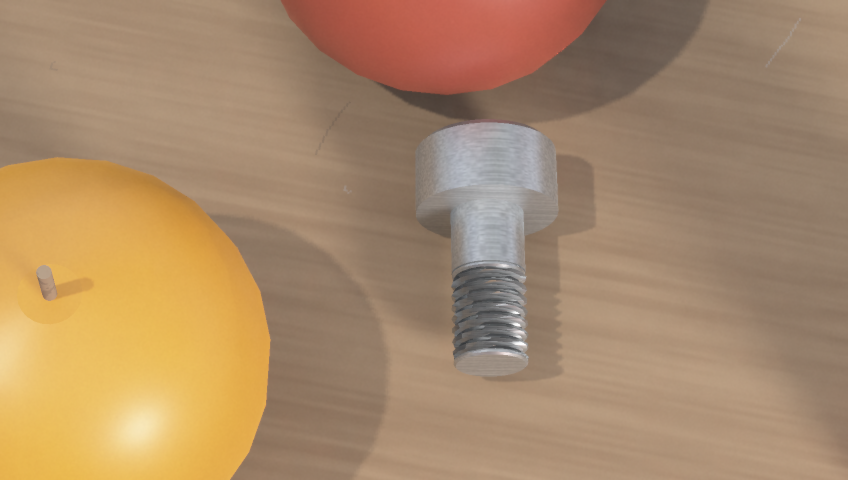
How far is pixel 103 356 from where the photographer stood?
29.3 cm

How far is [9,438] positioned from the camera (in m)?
0.291

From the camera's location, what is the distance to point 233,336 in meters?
0.309

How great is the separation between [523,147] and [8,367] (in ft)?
0.398

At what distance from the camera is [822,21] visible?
414 millimetres

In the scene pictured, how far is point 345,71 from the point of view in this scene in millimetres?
396

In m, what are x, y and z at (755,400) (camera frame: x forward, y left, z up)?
(0.375, -0.072, -0.035)

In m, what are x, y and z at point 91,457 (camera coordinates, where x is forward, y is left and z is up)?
(0.294, 0.056, -0.037)

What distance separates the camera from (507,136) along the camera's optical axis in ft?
1.180

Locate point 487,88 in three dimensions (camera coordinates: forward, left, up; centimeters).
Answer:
(37.1, -1.4, 3.2)

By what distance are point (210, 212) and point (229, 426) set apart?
0.080 meters

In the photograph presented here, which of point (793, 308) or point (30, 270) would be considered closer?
point (30, 270)

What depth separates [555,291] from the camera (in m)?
0.380

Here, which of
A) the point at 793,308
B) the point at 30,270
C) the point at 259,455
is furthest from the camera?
the point at 793,308

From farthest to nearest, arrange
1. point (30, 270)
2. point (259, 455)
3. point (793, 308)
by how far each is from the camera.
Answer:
point (793, 308) → point (259, 455) → point (30, 270)

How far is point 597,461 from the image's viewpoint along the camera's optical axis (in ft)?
1.202

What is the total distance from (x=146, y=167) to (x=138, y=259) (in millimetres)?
84

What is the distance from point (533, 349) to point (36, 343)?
0.122 m

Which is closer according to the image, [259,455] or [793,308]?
[259,455]

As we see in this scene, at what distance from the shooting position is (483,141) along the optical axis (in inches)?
14.12

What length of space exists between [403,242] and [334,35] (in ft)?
0.168

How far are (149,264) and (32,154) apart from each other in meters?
0.090

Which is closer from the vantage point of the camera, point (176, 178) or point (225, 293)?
point (225, 293)
